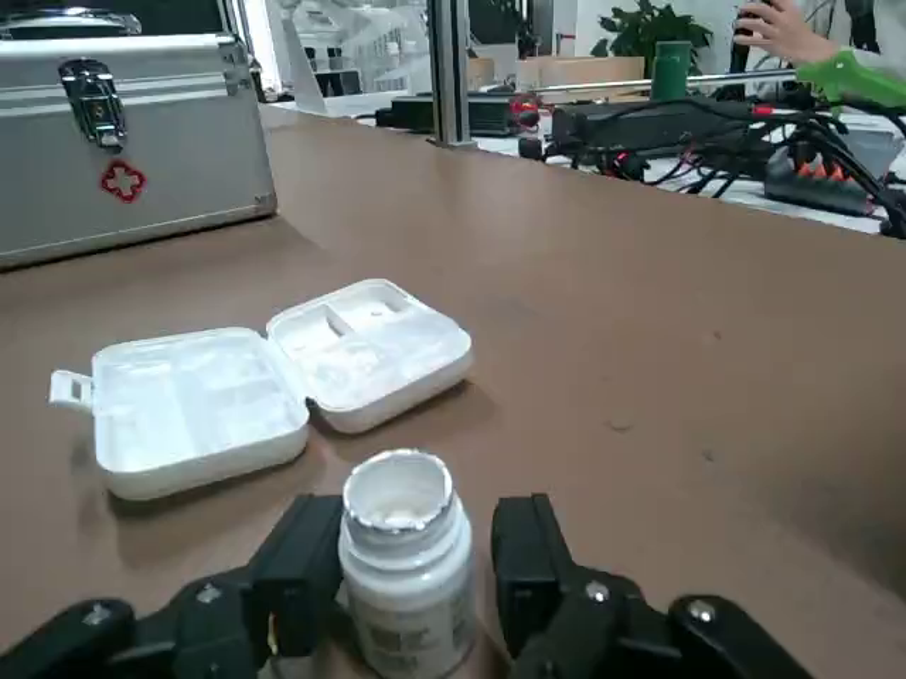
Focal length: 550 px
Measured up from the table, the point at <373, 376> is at 1.8 cm.
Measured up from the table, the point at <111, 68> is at 13.8 cm.
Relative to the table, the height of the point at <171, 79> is 12.7 cm.
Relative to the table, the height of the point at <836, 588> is 0.0 cm.
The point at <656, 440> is 0.0 cm above the table.
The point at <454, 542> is 4.2 cm above the table.
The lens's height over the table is 14.7 cm.
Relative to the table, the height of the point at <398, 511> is 4.4 cm.
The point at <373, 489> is 5.0 cm above the table.
